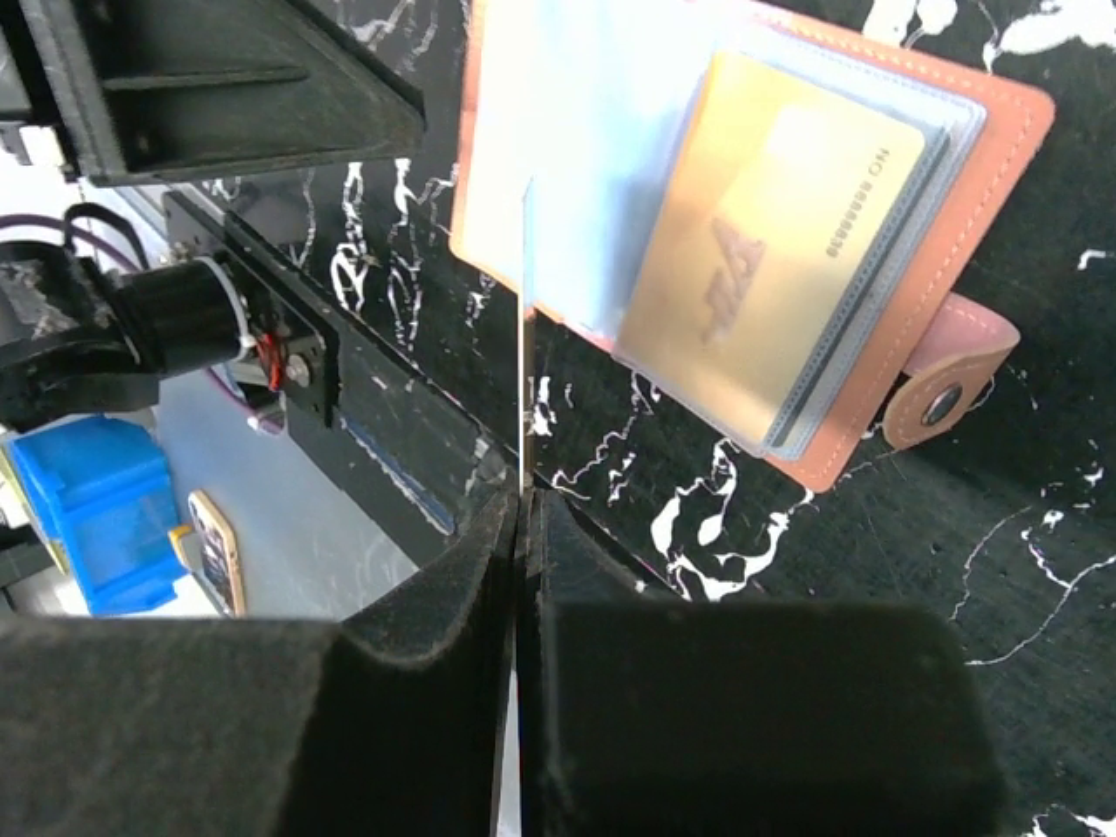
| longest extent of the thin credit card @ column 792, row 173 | 8.8 cm. |
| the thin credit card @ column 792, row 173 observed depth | 15.8 cm. |
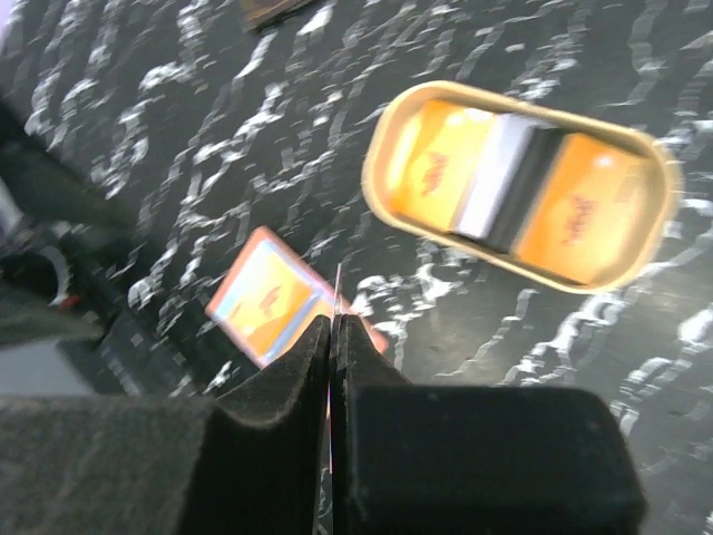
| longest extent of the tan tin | 19.5 cm. |
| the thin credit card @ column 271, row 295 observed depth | 39.8 cm. |
